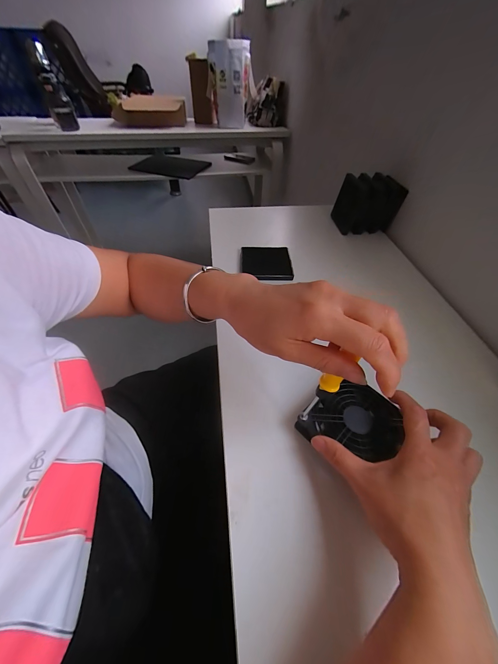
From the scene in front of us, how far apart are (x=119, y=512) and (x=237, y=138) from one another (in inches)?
62.56

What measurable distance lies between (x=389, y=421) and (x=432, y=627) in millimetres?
159

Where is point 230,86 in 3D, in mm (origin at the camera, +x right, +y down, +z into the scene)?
(-78, -1039, 1087)

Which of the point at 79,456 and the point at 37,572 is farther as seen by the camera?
the point at 79,456

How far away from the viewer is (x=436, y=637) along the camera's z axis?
13.9cm

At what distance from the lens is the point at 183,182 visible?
7.813 feet

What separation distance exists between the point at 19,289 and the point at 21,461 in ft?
0.437

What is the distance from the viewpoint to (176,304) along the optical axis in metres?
0.304

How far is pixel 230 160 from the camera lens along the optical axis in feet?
4.866

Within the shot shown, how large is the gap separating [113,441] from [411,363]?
524mm

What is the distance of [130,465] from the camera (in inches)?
14.23

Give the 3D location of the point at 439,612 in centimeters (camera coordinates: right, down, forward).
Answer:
(10.8, 15.9, 14.5)

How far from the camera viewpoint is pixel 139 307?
342 mm

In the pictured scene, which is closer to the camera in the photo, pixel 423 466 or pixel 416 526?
pixel 416 526

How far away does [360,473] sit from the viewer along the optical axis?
0.221 metres

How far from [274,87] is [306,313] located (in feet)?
4.938

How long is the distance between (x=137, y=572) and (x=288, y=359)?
313mm

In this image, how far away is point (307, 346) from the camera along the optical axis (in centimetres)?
19.3

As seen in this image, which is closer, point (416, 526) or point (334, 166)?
point (416, 526)

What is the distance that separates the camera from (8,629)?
0.141m

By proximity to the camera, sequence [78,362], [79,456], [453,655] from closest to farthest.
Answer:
1. [453,655]
2. [79,456]
3. [78,362]

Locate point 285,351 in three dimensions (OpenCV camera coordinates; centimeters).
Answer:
(2.8, 1.5, 19.9)

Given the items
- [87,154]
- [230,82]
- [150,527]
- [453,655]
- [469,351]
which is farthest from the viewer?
[87,154]
